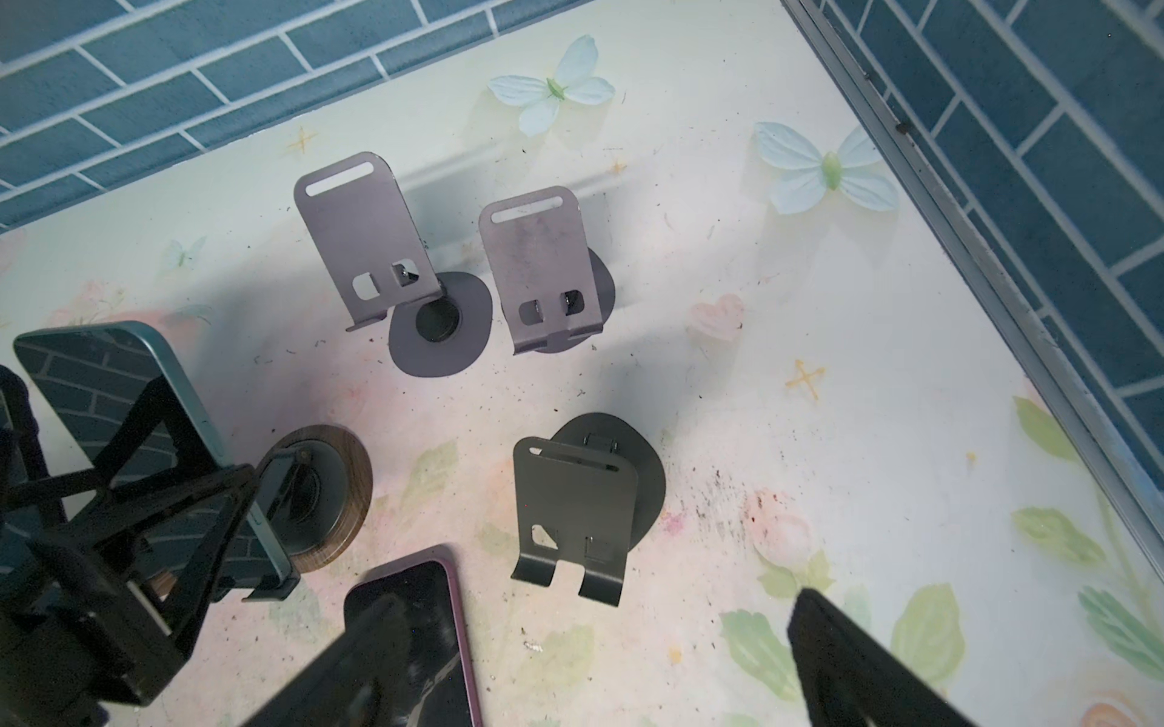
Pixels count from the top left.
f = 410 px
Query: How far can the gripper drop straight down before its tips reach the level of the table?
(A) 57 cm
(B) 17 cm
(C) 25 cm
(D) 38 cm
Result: (B) 17 cm
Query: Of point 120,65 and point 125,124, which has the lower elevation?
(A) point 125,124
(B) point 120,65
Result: (A) point 125,124
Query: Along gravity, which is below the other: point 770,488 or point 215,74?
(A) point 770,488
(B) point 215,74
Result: (A) point 770,488
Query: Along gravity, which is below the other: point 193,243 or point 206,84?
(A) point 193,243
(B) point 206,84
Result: (A) point 193,243
